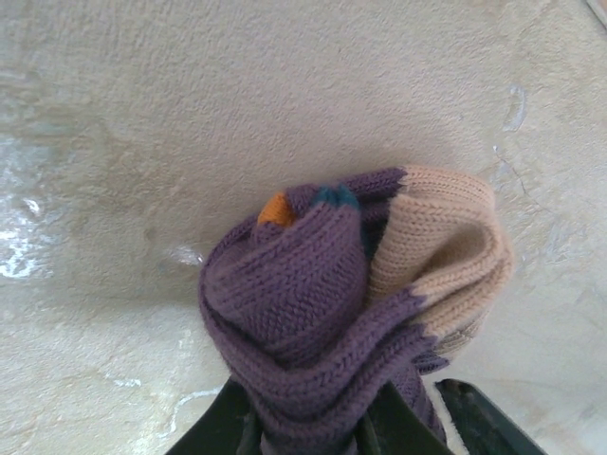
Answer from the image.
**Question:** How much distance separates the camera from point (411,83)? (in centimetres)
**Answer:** about 10.0 centimetres

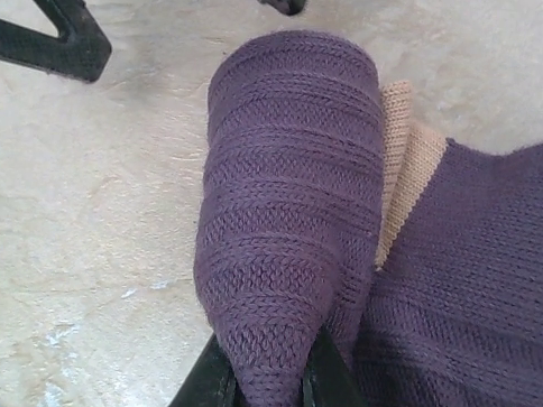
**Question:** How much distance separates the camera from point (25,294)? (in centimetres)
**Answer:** about 14.0 centimetres

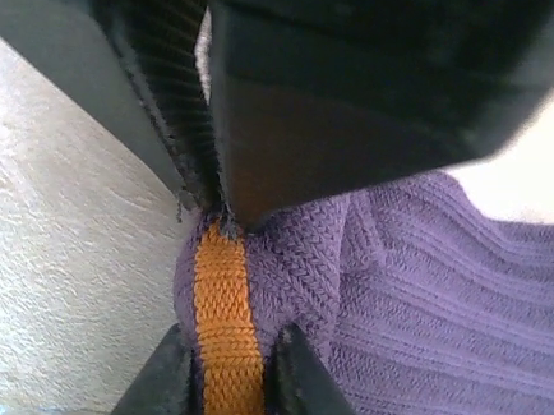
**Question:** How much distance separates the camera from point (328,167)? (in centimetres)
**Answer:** about 4.5 centimetres

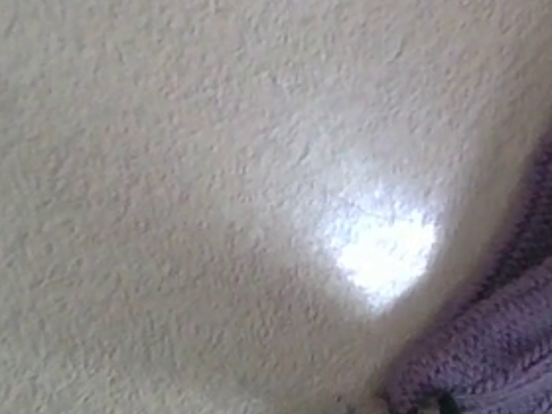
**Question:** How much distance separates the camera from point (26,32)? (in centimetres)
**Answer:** about 7.1 centimetres

